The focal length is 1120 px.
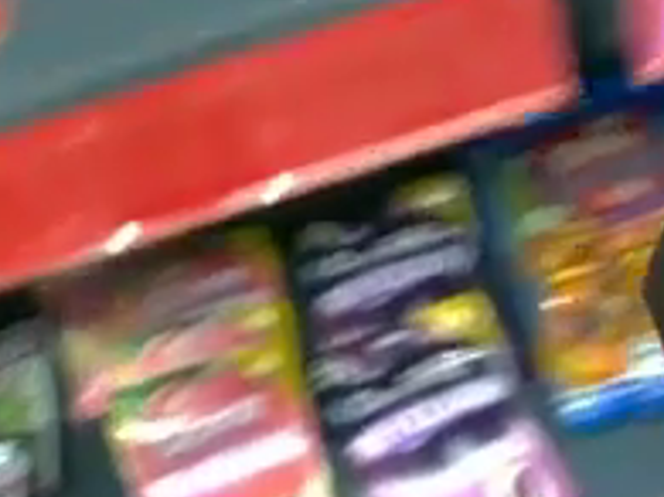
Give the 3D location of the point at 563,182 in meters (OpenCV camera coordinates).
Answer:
(0.139, -0.040, 0.730)

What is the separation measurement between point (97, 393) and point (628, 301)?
1.067 feet

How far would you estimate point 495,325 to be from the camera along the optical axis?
0.70 metres

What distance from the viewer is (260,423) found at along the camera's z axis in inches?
25.90

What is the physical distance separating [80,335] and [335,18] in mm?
486

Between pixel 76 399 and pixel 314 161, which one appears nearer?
pixel 314 161

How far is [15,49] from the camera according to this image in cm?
30.5

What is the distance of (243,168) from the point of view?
11.93 inches

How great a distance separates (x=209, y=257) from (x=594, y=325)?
24.8cm

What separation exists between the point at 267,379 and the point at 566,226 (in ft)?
0.67

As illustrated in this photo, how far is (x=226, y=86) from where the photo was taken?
0.29 meters

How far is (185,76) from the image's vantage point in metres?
0.29

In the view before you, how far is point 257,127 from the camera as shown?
0.986 ft

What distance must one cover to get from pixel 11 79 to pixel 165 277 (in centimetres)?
45.6

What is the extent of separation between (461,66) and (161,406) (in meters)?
0.41

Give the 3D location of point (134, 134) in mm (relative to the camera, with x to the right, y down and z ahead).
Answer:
(-53, -30, 294)

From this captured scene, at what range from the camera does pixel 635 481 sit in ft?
2.13

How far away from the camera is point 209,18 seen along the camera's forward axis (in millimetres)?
299

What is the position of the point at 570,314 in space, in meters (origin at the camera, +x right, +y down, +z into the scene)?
(0.135, 0.040, 0.681)
